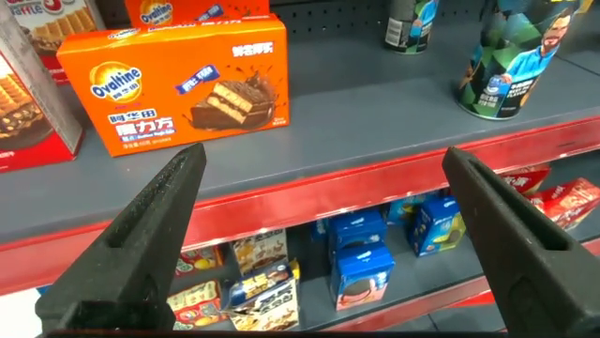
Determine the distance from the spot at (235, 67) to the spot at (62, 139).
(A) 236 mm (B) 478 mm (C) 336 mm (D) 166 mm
D
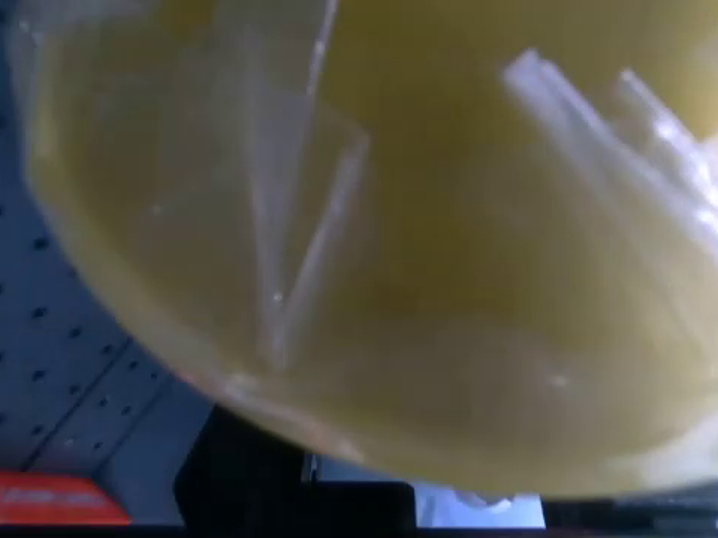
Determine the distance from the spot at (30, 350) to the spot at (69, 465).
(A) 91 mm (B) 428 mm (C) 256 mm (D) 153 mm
A
